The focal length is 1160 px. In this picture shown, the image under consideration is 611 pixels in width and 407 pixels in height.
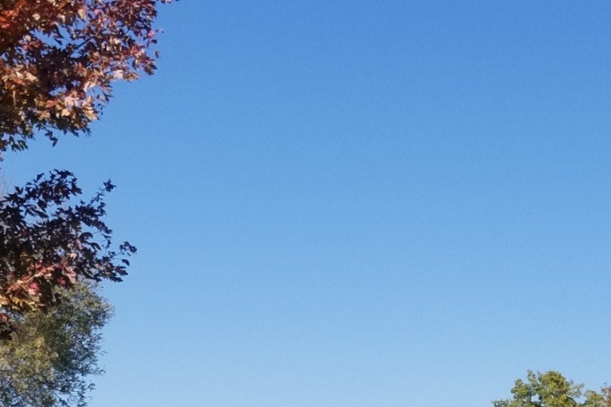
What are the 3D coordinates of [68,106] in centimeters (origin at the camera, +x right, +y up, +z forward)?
(-175, 73, 889)

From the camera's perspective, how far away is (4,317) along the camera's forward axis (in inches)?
392

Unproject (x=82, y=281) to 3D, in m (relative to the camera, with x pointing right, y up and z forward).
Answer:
(-5.48, -1.95, 29.79)

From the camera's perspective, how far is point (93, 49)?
9.44 m

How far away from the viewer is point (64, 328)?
34.4 m

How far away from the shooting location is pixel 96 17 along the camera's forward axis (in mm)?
9450

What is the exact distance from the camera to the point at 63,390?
35.1 meters

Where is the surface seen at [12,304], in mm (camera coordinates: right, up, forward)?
(-2136, -745, 8888)

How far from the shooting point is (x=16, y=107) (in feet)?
28.7

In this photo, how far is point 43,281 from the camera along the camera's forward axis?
30.9 feet

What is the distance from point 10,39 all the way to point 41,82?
1.63 ft

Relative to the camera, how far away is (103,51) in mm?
9440

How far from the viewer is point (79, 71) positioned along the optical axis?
921cm
